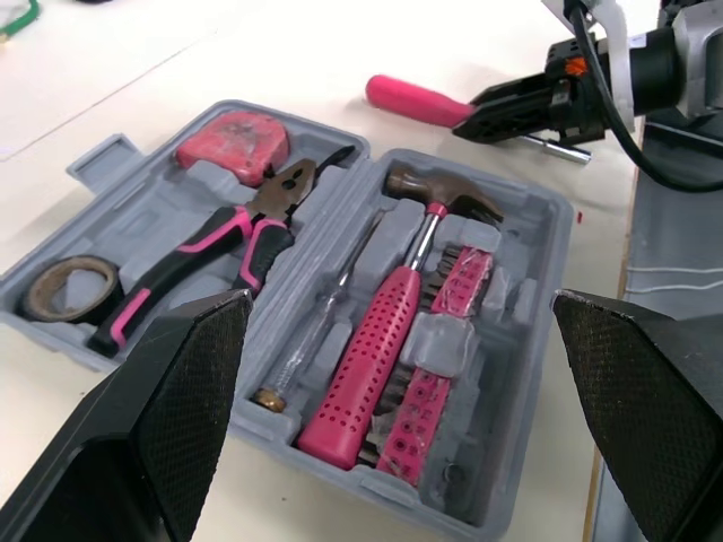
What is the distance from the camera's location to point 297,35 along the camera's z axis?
16.47 inches

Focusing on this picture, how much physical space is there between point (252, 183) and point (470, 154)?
0.157 metres

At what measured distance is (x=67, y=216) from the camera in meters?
0.257

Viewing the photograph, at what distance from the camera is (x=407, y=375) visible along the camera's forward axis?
0.196m

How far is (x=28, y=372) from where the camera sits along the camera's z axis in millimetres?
195

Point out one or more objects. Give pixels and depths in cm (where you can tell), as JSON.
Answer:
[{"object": "pink-handled steel hammer", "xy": [390, 340], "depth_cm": 20.2}, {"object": "open grey plastic tool case", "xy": [137, 198], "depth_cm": 25.8}, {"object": "black tape roll", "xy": [71, 288], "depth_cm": 21.7}, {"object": "pink bit holder strip", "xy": [418, 416], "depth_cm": 18.1}, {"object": "pink tape measure", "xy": [232, 140], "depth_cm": 28.1}, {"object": "thin clear-handled tester screwdriver", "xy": [299, 359]}]

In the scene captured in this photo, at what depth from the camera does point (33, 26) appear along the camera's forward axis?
16.37 inches

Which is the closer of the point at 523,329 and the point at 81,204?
the point at 523,329

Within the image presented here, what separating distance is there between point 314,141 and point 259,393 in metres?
0.177

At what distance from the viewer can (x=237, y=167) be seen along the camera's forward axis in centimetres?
26.9

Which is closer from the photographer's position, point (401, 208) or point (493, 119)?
point (401, 208)

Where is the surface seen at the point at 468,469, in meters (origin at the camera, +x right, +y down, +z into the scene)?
(0.042, 0.080, 0.177)

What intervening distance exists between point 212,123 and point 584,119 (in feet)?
0.783

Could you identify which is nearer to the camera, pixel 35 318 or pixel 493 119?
pixel 35 318

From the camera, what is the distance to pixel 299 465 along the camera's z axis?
0.534 ft

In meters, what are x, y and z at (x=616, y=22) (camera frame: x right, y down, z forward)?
(0.142, -0.139, 0.247)

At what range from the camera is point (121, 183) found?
254 millimetres

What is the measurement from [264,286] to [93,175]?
125 millimetres
